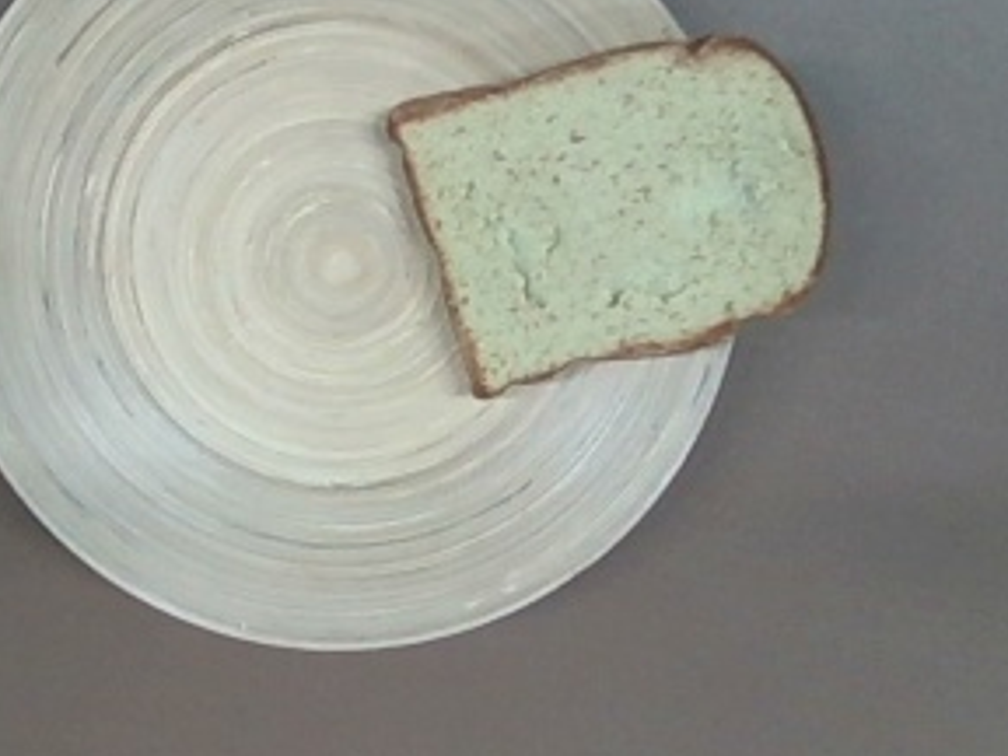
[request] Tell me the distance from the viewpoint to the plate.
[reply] The camera is 53.3 cm from the plate.
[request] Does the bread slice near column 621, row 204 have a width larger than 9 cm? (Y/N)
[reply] Y
